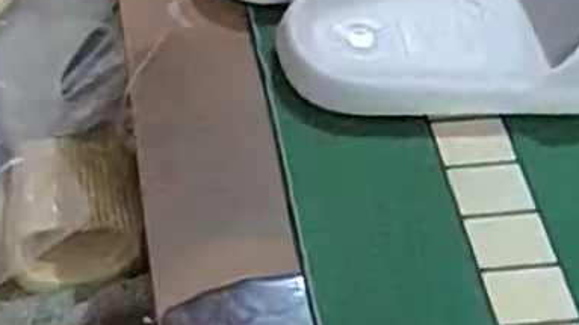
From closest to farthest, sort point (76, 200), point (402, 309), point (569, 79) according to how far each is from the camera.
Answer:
point (402, 309), point (569, 79), point (76, 200)

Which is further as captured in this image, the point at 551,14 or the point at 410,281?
the point at 551,14

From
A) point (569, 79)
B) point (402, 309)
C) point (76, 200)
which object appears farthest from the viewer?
point (76, 200)

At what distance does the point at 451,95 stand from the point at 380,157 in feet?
0.175

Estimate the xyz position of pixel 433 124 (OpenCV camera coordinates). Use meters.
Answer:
(0.076, -0.020, 0.520)

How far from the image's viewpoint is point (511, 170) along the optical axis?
50.9cm

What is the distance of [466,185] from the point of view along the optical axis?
502 millimetres

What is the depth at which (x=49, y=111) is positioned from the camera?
632 millimetres

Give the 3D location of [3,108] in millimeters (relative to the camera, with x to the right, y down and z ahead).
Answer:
(-197, -38, 626)

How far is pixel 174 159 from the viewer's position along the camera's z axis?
1.721 feet

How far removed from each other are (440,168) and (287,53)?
103mm

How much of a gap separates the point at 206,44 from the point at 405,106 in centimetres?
12.4

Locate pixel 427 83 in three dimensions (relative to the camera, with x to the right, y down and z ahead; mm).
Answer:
(73, -42, 524)

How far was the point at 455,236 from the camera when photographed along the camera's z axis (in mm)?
485

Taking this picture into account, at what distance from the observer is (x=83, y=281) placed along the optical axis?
62.0 centimetres

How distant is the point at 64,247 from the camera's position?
64.7 cm

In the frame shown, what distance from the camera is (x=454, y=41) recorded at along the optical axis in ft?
1.758

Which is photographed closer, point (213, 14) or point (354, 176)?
point (354, 176)

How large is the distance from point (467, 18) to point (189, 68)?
0.159 m

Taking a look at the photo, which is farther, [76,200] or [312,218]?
[76,200]

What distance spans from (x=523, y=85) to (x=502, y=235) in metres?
0.086

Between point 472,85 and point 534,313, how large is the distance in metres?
0.131

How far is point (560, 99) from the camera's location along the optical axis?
1.734 feet
